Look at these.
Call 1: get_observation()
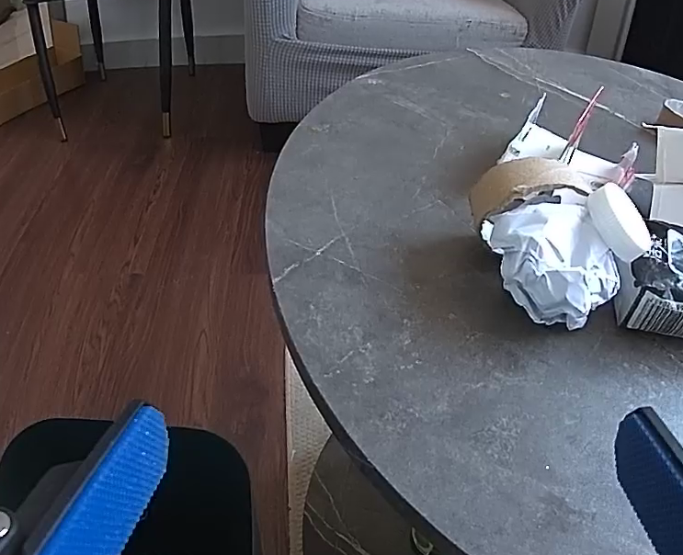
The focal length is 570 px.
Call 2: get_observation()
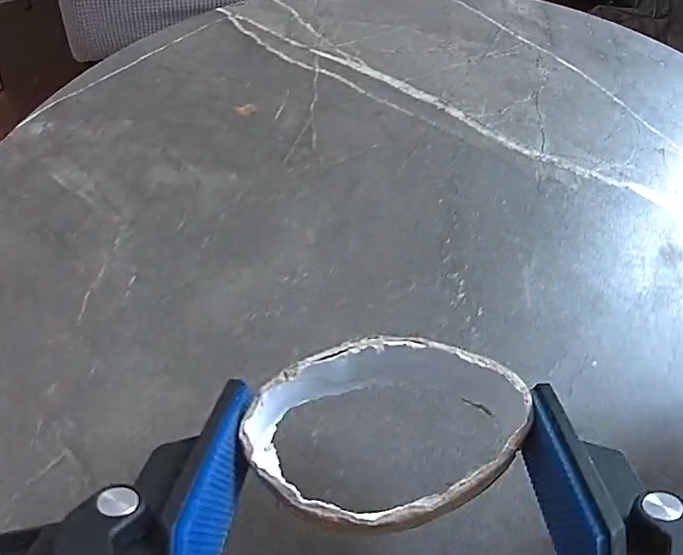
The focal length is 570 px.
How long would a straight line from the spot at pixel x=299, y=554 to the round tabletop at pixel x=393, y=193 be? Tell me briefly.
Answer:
The distance is about 0.126 m.
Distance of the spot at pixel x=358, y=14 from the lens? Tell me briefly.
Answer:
Maybe 0.273 m.
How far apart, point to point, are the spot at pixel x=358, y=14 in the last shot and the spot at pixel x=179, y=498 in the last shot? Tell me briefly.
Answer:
Around 0.259 m, point to point.
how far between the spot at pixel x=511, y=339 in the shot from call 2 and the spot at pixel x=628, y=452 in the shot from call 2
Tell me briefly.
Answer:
Roughly 0.051 m in a straight line.
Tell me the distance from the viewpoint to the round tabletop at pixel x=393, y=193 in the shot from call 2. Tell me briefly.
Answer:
About 0.200 m from the camera.
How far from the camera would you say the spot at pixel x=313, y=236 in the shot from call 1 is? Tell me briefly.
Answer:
Its depth is about 0.242 m.
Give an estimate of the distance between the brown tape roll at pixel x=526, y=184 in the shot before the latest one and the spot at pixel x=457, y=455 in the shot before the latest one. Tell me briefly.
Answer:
Just about 0.107 m.
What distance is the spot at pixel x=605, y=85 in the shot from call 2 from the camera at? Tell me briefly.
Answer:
It's roughly 0.256 m from the lens.
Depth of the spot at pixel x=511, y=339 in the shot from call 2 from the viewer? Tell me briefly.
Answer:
0.168 m from the camera.
